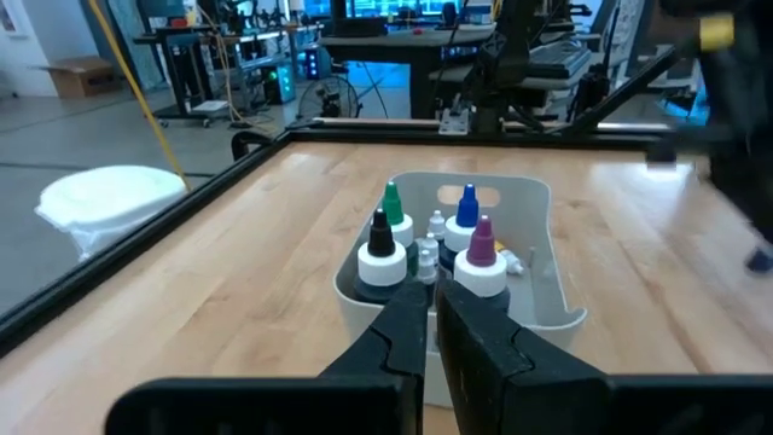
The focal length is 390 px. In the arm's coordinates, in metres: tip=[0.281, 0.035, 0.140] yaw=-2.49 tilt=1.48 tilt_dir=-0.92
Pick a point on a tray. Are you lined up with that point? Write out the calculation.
Tray: at (545, 284)
Going straight down, the gripper lands: below the image
Gap right in the image ≈ 0.104 m
Gap up in the image ≈ 0.155 m
Image right, in the arm's axes = (cos(yaw), sin(yaw)) = (cos(-2.49), sin(-2.49)) = (-0.795, -0.606)
Image up, in the arm's axes = (-sin(yaw), cos(yaw)) = (0.606, -0.795)
Move = gap right * image right + gap up * image up = 0.104 * (-0.795, -0.606) + 0.155 * (0.606, -0.795) = (0.011, -0.186) m
Target = tip + move = (0.281, 0.035) + (0.011, -0.186) = (0.292, -0.151) m
Distance to move = sqrt(0.011^2 + (-0.186)^2) = 0.186 m
Lined up (within 0.02 m)? 0.186 >= 0.02, so no
